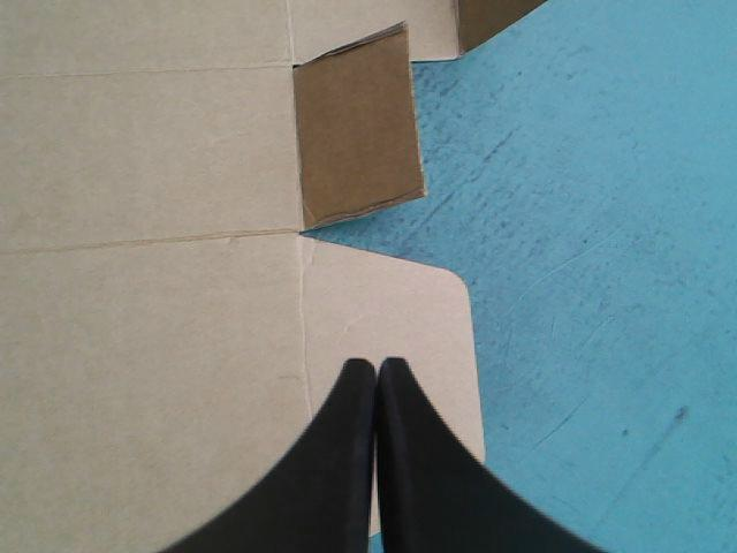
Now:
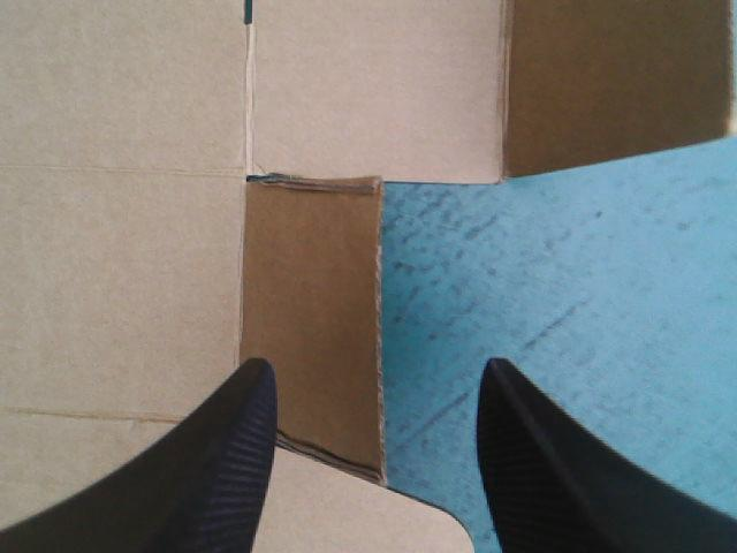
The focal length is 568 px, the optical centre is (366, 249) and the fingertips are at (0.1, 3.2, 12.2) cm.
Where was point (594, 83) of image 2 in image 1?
out of view
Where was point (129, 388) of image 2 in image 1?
[224, 215]
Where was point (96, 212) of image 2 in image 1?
[187, 98]
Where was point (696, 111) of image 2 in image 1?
out of view
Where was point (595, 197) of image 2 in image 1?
[516, 63]
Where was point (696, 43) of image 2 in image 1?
out of view
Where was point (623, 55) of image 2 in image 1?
out of view
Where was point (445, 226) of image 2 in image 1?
[426, 89]
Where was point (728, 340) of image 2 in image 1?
[604, 142]
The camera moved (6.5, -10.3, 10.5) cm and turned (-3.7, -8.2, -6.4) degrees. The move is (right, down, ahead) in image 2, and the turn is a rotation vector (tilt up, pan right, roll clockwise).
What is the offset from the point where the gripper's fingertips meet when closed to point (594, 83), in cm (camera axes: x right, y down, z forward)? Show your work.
In image 1: out of view, so can't triangulate
Depth: about 16.9 cm
Right of the camera = (x - centre x) * depth / focal length = (594 - 366) * 16.9 / 568 = 6.8 cm
Down from the camera = (y - centre y) * depth / focal length = (83 - 249) * 16.9 / 568 = -4.9 cm
Offset = (right, down, depth) - fingertips = (6.8, -4.9, 16.9) - (0.1, 3.2, 12.2) = (6.7, -8.1, 4.7) cm
Would the fingertips close on that exact spot? no
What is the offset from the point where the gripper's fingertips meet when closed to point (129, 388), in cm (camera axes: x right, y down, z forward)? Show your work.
In image 1: (224, 215)
Lens distortion: small
With the camera's turn undone = (224, 215) rotated by (3.7, 8.2, 6.4) degrees = (314, 168)
Shift in y = 168 - 388 = -220 px
Pixels from centre = 168 - 249 = -81 px
Depth = (focal length * move down - pixels from centre * move ahead) / shift = (568 * (-10.3) - (-81) * 10.5) / (-220) = (-5850.4 - (-850.5)) / (-220) = -4999.9 / (-220) = 22.7 cm
Right of the camera = (x - centre x) * depth / focal length = (129 - 366) * 22.7 / 568 = -9.5 cm
Down from the camera = (y - centre y) * depth / focal length = (388 - 249) * 22.7 / 568 = 5.6 cm
Offset = (right, down, depth) - fingertips = (-9.5, 5.6, 22.7) - (0.1, 3.2, 12.2) = (-9.6, 2.4, 10.5) cm
Would the fingertips close on that exact spot? no
